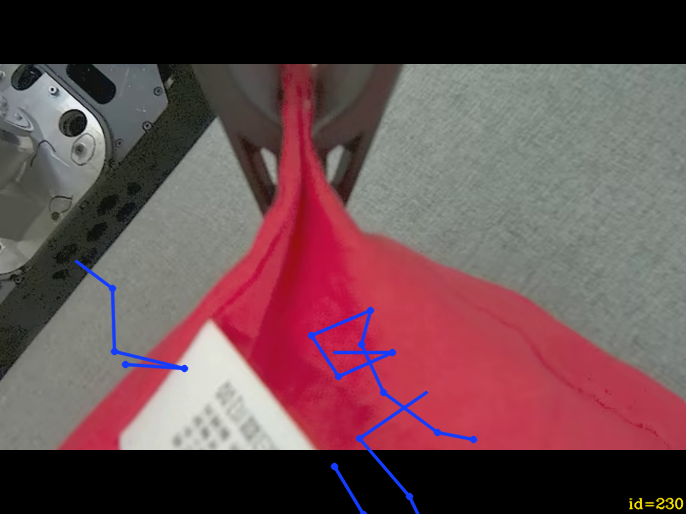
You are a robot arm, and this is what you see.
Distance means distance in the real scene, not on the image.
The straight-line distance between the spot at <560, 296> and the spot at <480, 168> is 5 centimeters.
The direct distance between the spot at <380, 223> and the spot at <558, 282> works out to 6 centimeters.
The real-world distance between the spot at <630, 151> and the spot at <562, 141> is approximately 2 centimeters.
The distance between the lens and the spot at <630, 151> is 19 centimeters.
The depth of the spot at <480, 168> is 19 centimeters.
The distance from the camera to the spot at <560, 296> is 18 centimeters.
